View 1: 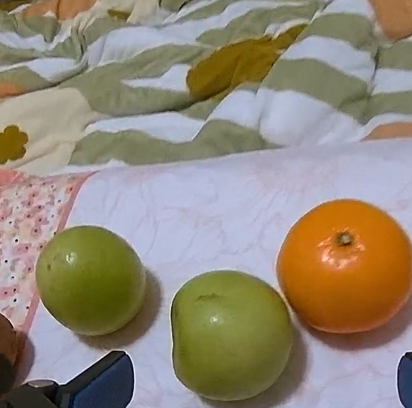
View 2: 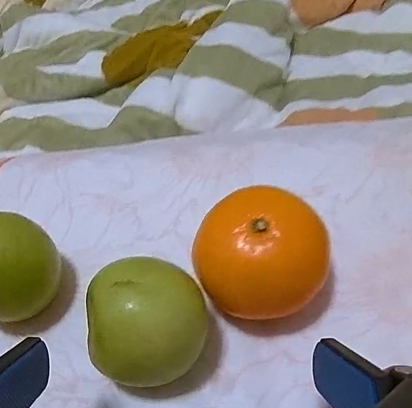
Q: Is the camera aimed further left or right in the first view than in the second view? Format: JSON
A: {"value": "left"}
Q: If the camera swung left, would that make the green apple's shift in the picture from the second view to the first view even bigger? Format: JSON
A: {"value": "yes"}
